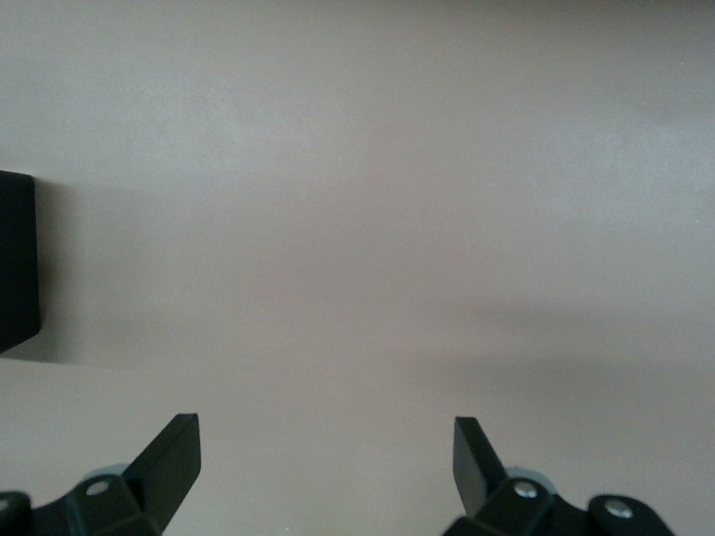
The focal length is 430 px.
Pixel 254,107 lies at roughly 53.7 centimeters from the camera.
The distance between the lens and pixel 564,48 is 51.1 centimeters.
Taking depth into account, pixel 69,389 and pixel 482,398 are 58.1 centimeters apart.
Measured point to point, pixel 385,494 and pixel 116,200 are 54.9 centimeters apart.
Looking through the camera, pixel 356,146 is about 54.0 centimeters away.
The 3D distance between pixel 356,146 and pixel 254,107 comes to 13.7 centimeters.
